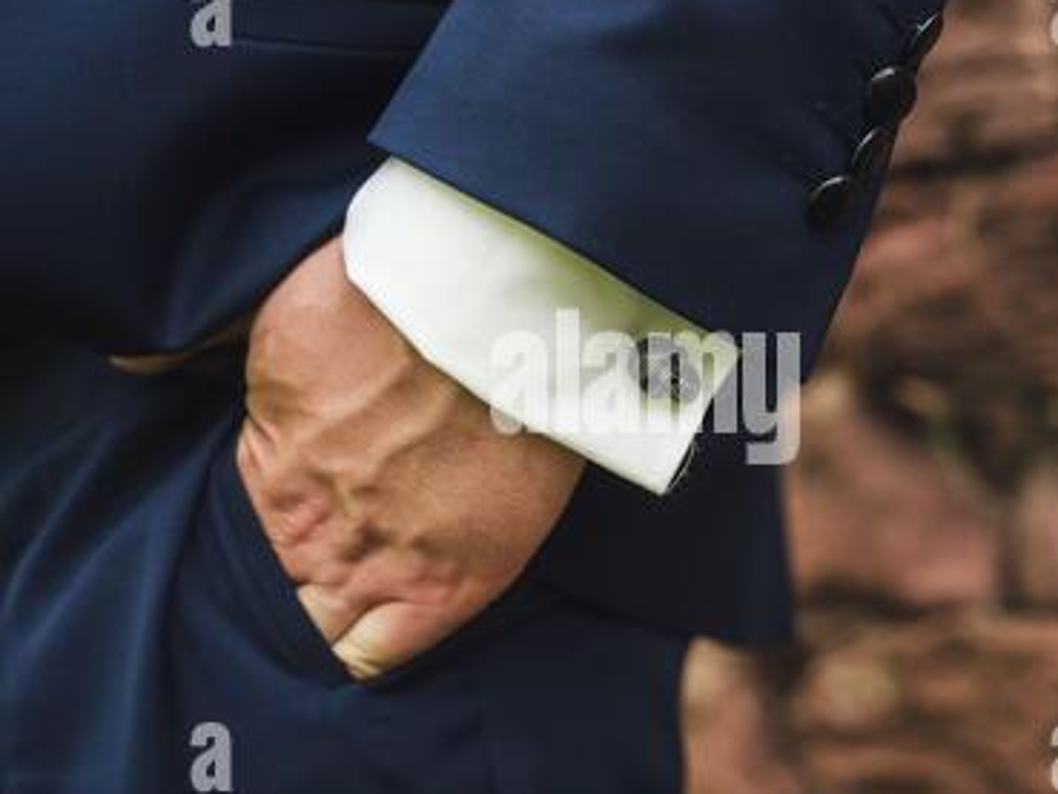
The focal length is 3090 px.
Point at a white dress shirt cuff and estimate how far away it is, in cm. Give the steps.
Position in the image: (531, 325)
Opposite edges: (351, 204), (695, 434)
Size in the image = sqrt((695 - 351)^2 + (434 - 204)^2) = 414 px
Physical size: about 10.3 cm
Depth = focal length * physical size / size in the image = 3090 * 10.3 / 414 = 76.9 cm
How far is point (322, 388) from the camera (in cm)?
78.4
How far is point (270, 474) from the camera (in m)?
0.80
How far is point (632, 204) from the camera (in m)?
0.76
